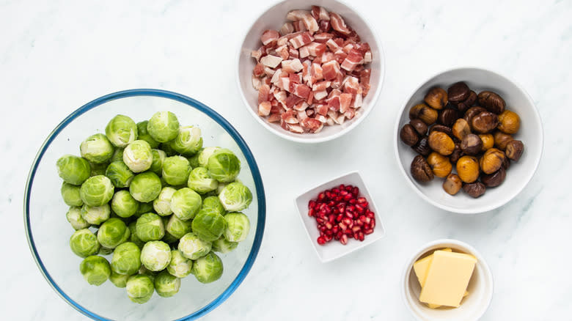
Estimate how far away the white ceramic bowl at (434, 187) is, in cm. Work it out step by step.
Endpoints: (394, 140), (544, 139)
True span ≈ 16.2 cm
Span in the image = sqrt((544 - 394)^2 + (140 - 139)^2) = 150 px
Focal length ≈ 810 px
Depth = focal length * true span / span in the image = 810 * 16.2 / 150 = 87.5 cm
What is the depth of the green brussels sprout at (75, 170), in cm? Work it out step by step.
Endpoints: (56, 168), (91, 168)
True span ≈ 3.4 cm
Span in the image = 91 - 56 = 35 px
Depth = focal length * true span / span in the image = 810 * 3.4 / 35 = 78.7 cm
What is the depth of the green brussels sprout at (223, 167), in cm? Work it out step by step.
Endpoints: (206, 165), (240, 165)
True span ≈ 3.5 cm
Span in the image = 240 - 206 = 34 px
Depth = focal length * true span / span in the image = 810 * 3.5 / 34 = 83.4 cm
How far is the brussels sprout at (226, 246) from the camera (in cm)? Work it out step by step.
Endpoints: (212, 245), (238, 245)
True span ≈ 2.6 cm
Span in the image = 238 - 212 = 26 px
Depth = focal length * true span / span in the image = 810 * 2.6 / 26 = 81.0 cm
